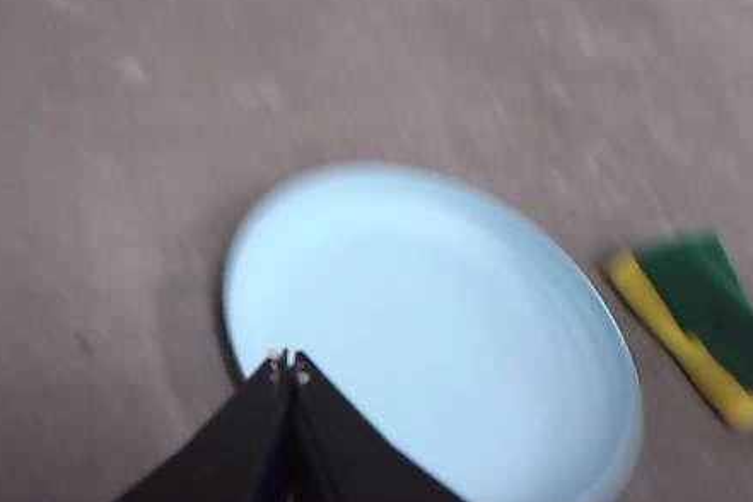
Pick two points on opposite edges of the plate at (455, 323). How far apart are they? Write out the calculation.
Actual size ≈ 20.5 cm
Edges: (248, 215), (637, 443)
Size in pixels = √((637 - 248)² + (443 - 215)²) = 451 px
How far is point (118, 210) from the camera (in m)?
0.390
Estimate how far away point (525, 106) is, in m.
0.561
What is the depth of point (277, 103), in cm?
48.5
